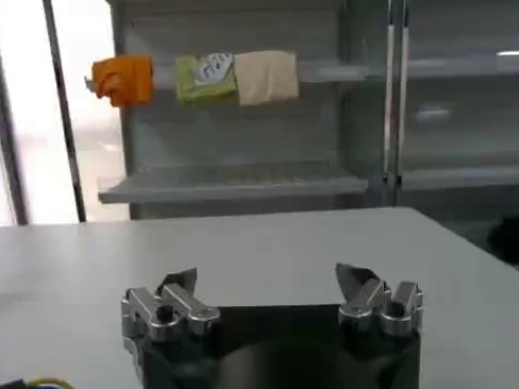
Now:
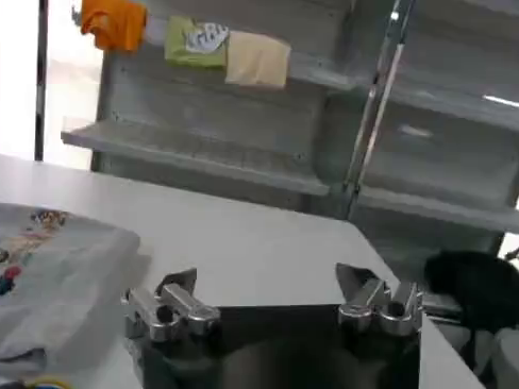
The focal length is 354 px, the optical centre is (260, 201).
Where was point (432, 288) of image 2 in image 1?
[505, 258]
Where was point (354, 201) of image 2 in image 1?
[399, 189]
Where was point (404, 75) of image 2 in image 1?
[417, 53]
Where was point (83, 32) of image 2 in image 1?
[99, 96]
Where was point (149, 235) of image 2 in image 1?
[211, 267]
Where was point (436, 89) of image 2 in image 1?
[451, 56]
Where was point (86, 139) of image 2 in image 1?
[121, 194]
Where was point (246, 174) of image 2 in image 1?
[282, 189]
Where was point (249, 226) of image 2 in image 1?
[306, 236]
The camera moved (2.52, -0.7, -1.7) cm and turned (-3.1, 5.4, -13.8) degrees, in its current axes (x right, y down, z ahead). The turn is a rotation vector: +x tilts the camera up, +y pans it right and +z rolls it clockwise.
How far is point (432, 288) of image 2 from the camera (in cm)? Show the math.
In image 1: (505, 258)
Lens distortion: small
Without the rotation = (505, 258) rotated by (3.1, -5.4, 13.8) degrees = (440, 285)
Disparity in x = 440 - 432 = 8 px, too small to triangulate
Depth by eye ≈ 148.9 cm
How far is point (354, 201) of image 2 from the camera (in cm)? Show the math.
In image 1: (399, 189)
Lens distortion: small
Without the rotation = (399, 189) rotated by (3.1, -5.4, 13.8) degrees = (363, 199)
Disparity in x = 363 - 354 = 9 px, too small to triangulate
Depth by eye ≈ 113.4 cm
